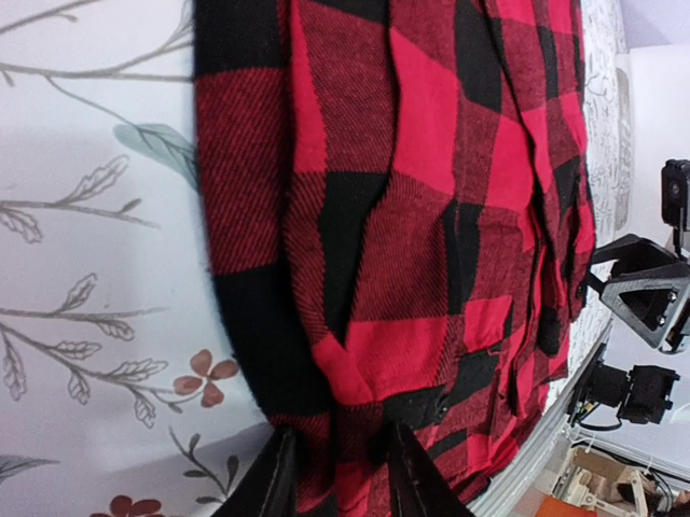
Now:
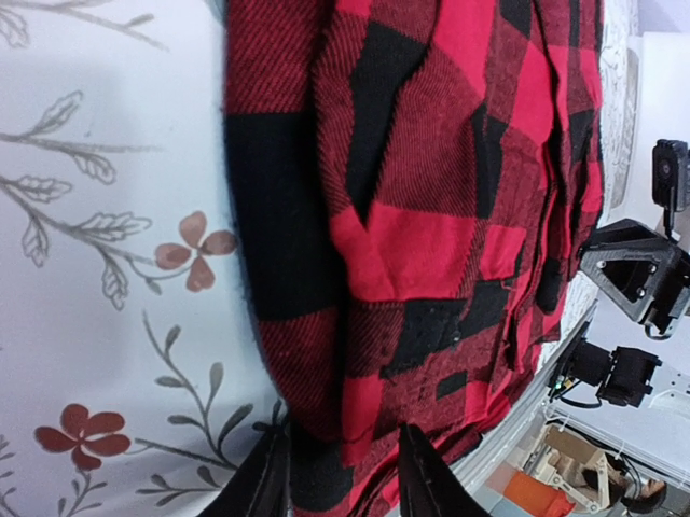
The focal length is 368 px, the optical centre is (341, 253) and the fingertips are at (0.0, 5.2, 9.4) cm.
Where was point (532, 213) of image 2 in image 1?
[518, 276]
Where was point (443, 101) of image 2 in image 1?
[411, 213]
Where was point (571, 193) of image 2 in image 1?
[562, 242]
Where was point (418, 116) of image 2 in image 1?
[387, 236]
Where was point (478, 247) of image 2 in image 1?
[452, 340]
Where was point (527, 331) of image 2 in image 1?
[530, 376]
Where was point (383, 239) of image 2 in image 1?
[361, 352]
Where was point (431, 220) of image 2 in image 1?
[405, 326]
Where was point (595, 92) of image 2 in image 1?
[580, 136]
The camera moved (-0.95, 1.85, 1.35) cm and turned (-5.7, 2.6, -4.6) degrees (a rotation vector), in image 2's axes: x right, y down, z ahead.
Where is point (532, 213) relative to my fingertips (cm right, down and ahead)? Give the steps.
Same point in image 1: (518, 276)
Lens distortion: too large to triangulate
Depth by eye ≈ 14.5 cm
Right of the camera ≈ 8.3 cm
Down from the camera ≈ -1.7 cm
From the fingertips = (right, down, depth) − fingertips = (8.3, -1.7, 14.5) − (0.0, 5.2, 9.4) = (8.3, -6.9, 5.1) cm
Would the fingertips close on that exact spot? no
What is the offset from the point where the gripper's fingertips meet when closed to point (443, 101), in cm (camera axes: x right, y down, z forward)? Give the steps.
Same point in image 1: (411, 213)
Lens distortion: too large to triangulate
Depth by eye ≈ 8.0 cm
Right of the camera ≈ 2.4 cm
Down from the camera ≈ -3.6 cm
From the fingertips = (right, down, depth) − fingertips = (2.4, -3.6, 8.0) − (0.0, 5.2, 9.4) = (2.4, -8.8, -1.4) cm
Would the fingertips close on that exact spot? no
